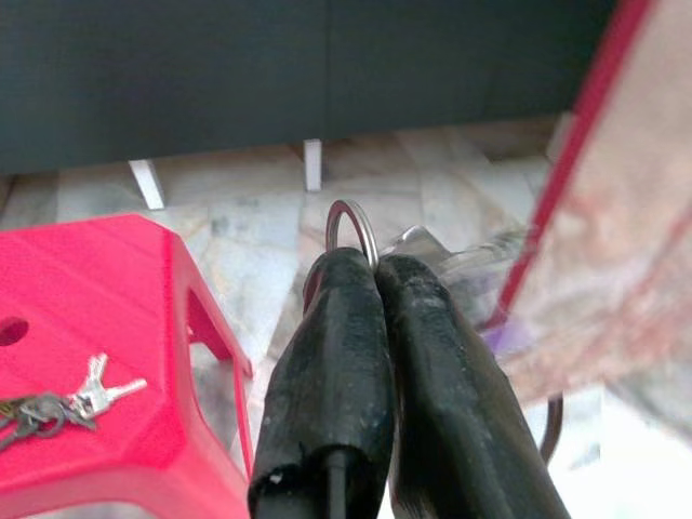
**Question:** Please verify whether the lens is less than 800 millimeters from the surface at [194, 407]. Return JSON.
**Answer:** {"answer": true}

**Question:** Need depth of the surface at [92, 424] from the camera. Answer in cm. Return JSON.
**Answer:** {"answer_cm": 29.8}

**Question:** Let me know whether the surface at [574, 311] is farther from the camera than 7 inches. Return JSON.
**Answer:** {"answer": true}

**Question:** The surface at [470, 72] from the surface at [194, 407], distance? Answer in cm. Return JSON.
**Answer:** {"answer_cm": 80.2}

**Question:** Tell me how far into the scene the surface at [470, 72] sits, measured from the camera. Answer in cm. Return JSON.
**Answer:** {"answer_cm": 87.5}

